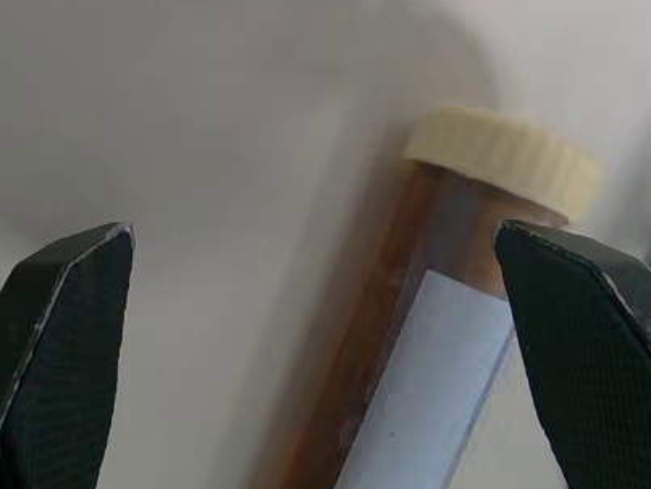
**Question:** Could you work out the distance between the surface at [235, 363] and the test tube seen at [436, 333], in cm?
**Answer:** 4.0 centimetres

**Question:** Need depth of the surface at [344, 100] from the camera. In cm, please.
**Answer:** 12.8 centimetres

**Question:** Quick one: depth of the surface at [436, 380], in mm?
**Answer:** 128 millimetres

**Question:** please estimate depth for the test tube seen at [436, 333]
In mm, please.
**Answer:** 127 millimetres

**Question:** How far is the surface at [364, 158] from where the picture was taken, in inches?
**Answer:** 5.3 inches

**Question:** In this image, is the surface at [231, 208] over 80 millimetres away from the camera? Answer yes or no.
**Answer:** yes

